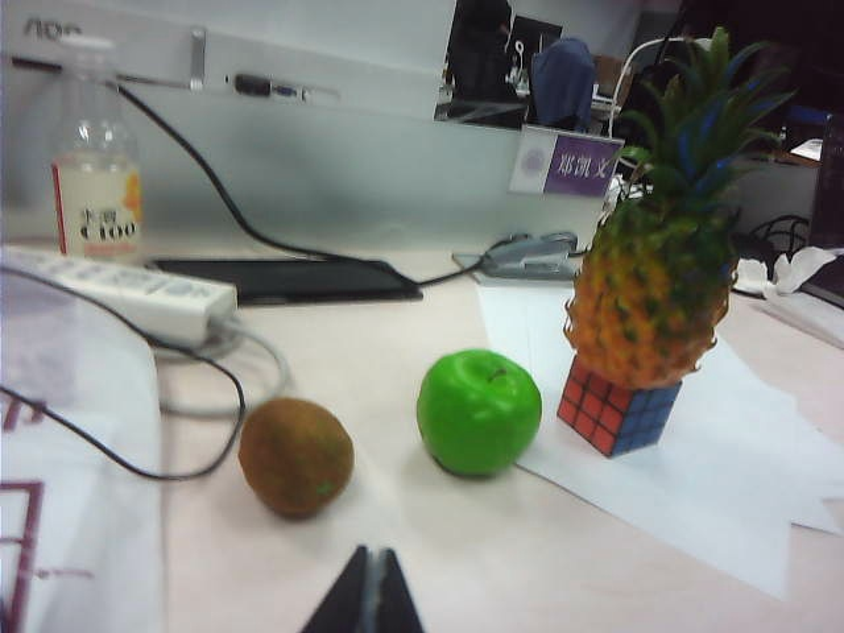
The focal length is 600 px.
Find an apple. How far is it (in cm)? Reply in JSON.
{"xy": [479, 402], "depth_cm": 35.7}
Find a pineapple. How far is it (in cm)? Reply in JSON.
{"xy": [646, 309], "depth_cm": 37.6}
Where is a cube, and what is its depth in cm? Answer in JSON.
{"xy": [620, 421], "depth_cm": 42.3}
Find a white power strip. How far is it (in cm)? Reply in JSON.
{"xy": [172, 306], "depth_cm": 43.4}
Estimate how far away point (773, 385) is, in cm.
60.6
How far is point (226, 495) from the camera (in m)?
0.337
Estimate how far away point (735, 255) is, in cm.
38.4
